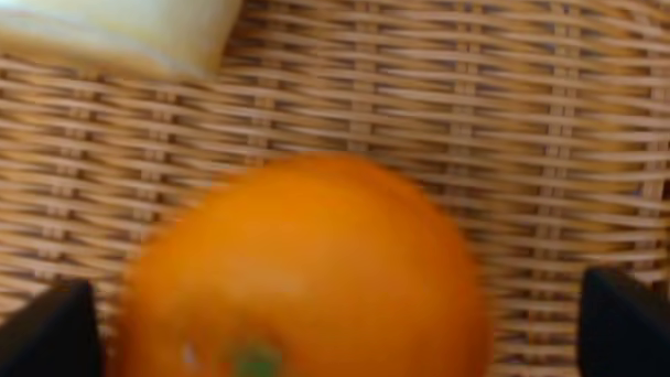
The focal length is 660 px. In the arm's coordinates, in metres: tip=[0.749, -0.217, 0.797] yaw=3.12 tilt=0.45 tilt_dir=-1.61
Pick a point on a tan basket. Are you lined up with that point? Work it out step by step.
Tan basket: at (435, 66)
Where the gripper would land: (340, 308)
Offset right in the image ≈ 0.030 m
Offset up in the image ≈ 0.054 m
Image right, in the arm's axes = (cos(yaw), sin(yaw)) = (cos(3.12), sin(3.12)) = (-1.000, 0.022)
Image up, in the arm's axes = (-sin(yaw), cos(yaw)) = (-0.022, -1.000)
Move = offset right × image right + offset up × image up = 0.030 × (-1.000, 0.022) + 0.054 × (-0.022, -1.000) = (-0.031, -0.053) m
Goal = tip + move = (0.749, -0.217) + (-0.031, -0.053) = (0.718, -0.270) m
Distance to move = √((-0.031)² + (-0.053)²) = 0.061 m
Lined up (within 0.02 m)? 0.061 ≥ 0.02, so no
